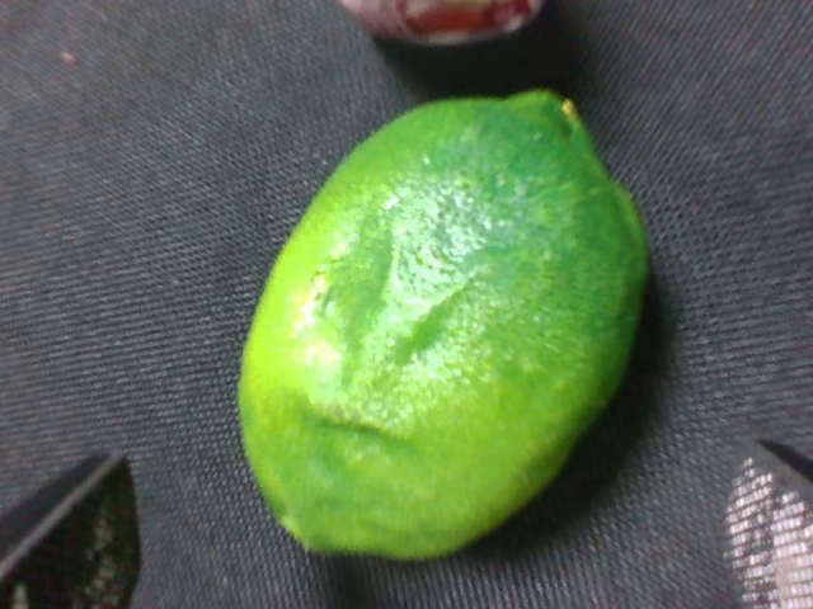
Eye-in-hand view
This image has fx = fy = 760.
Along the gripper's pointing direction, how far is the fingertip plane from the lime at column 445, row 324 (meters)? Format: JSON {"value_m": 0.005}
